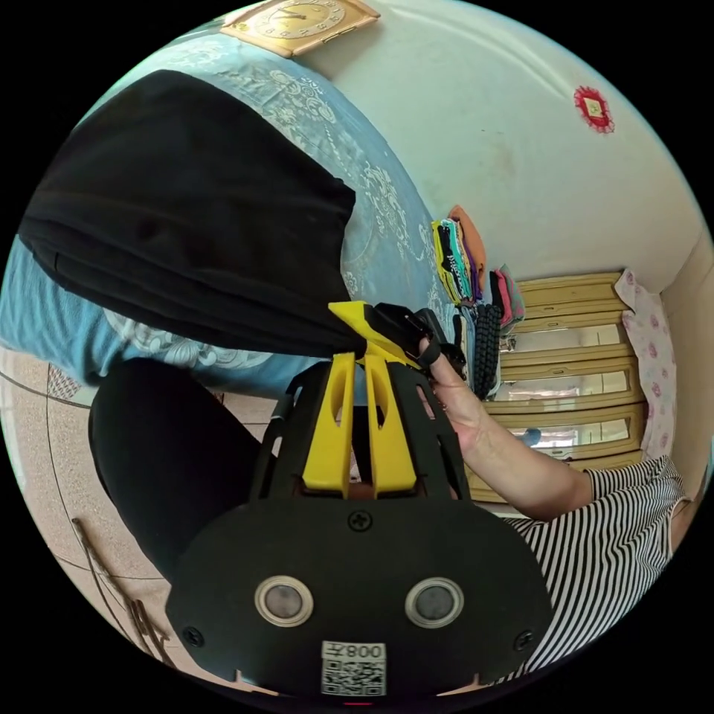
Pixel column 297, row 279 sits 232mm from the camera.
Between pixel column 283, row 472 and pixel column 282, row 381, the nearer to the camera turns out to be pixel column 283, row 472.
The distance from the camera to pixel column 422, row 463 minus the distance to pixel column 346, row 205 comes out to -227mm.
